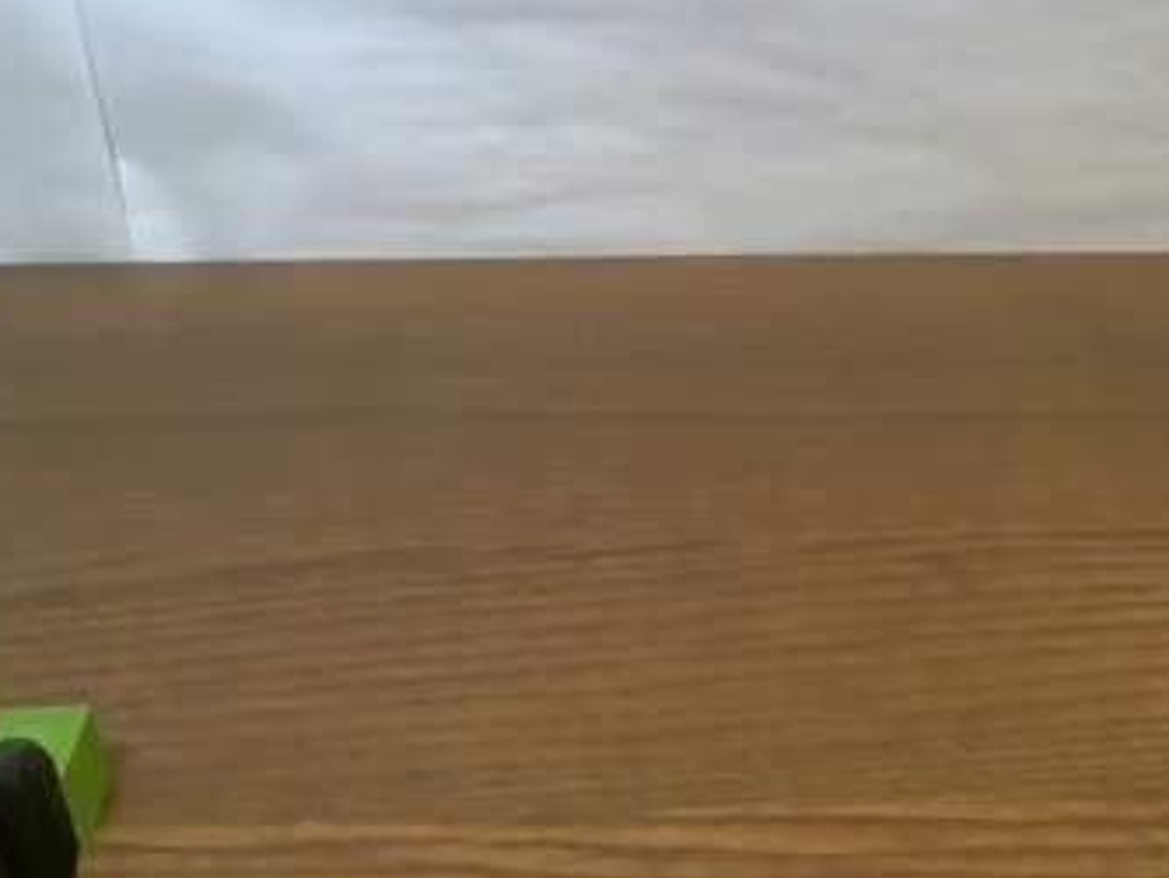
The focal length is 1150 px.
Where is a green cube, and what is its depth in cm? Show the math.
Pixel: (75, 722)
Endpoints: (9, 710), (107, 795)
Apparent span = √((107 − 9)² + (795 − 710)²) = 130 px
Physical span ≈ 3.4 cm
Depth = focal length × physical span ÷ apparent span = 1150 × 3.4 ÷ 130 = 30.1 cm
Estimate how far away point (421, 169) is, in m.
0.599
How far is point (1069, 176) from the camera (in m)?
0.614
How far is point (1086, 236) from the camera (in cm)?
63.3
